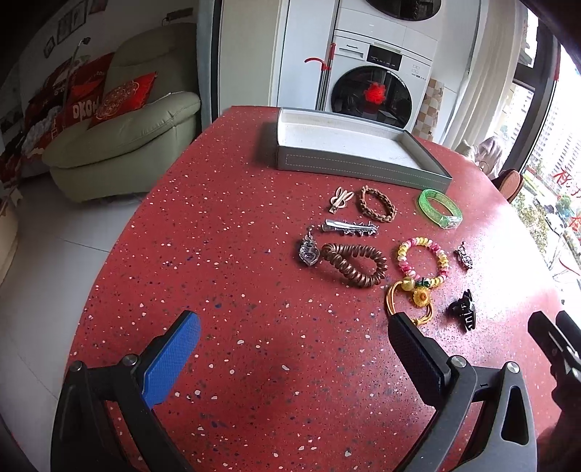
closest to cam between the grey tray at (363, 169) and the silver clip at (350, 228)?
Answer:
The silver clip.
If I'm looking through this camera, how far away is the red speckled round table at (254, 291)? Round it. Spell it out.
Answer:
Seventeen centimetres.
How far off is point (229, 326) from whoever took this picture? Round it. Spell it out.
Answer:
Fifteen centimetres.
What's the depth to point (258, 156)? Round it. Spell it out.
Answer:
Thirty-one centimetres.
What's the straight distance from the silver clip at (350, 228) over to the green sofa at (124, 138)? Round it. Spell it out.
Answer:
Ninety-seven centimetres.
